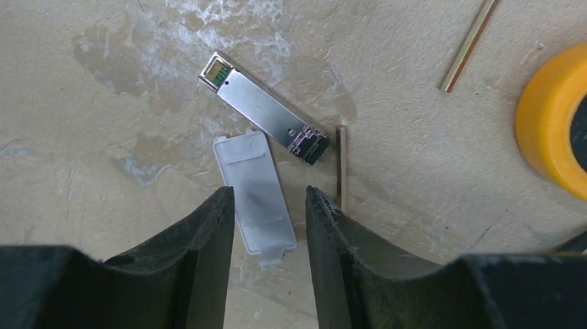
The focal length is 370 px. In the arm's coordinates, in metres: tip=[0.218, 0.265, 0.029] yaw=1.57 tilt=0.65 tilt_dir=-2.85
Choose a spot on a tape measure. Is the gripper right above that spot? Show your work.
Tape measure: pixel (572, 104)
Spot straight below the gripper: (275, 185)
Offset right in the image ≈ 0.099 m
Offset up in the image ≈ 0.040 m
Image right, in the arm's axes = (cos(yaw), sin(yaw)) = (cos(1.57), sin(1.57)) = (0.001, 1.000)
Image up, in the arm's axes = (-sin(yaw), cos(yaw)) = (-1.000, 0.001)
Move = offset right × image right + offset up × image up = 0.099 × (0.001, 1.000) + 0.040 × (-1.000, 0.001) = (-0.040, 0.099) m
New position = tip + move = (0.218, 0.265) + (-0.040, 0.099) = (0.178, 0.364) m
Length of the move = √((-0.040)² + 0.099²) = 0.107 m
Lined up (within 0.02 m)? 0.107 ≥ 0.02, so no
